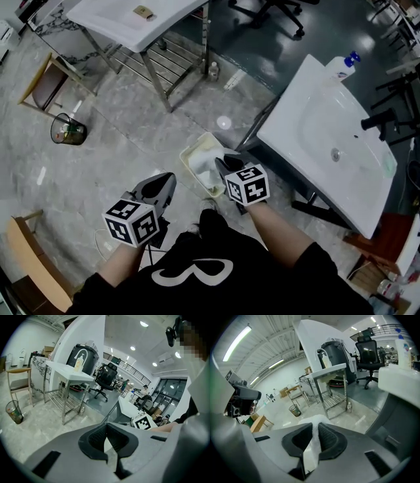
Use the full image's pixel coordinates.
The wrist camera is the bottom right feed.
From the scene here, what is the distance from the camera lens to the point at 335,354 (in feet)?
2.457

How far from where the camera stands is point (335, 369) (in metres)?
0.499

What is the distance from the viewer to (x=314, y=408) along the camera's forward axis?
129.3 cm

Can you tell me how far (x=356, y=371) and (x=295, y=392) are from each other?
4.272 meters

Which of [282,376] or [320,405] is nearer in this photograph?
[320,405]

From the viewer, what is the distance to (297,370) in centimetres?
398.7

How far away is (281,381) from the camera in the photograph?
3.927 metres

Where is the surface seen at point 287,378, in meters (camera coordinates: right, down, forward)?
(-2.676, -1.850, 3.992)

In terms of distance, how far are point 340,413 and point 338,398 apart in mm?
331

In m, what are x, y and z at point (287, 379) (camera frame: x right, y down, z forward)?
(-2.685, -1.765, 4.023)

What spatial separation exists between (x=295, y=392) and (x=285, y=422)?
3145 mm

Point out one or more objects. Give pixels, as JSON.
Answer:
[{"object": "towel", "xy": [310, 452]}]

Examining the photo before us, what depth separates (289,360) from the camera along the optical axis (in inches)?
128.86

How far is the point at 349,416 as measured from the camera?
73.2cm

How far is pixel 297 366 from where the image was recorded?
383.7cm

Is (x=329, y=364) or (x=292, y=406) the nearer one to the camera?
(x=329, y=364)

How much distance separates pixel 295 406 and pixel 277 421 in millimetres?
919

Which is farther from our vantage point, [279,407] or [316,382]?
[279,407]
